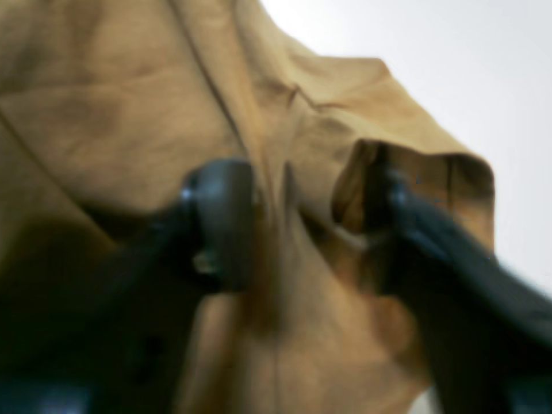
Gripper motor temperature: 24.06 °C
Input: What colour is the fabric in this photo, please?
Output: The fabric is brown.
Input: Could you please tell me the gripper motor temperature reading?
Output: 24.06 °C
Input: How much distance separates the camera from the point near (110, 115) in millimeters? A rough figure will do. Return JSON.
Output: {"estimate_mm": 109}
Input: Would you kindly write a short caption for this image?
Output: A gripper's dark jaws close to a rumpled piece of fabric.
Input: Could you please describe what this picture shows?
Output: A close-up of a crumpled, folded brown cloth against a pale background, with the blurry dark jaws of a gripper in the foreground.
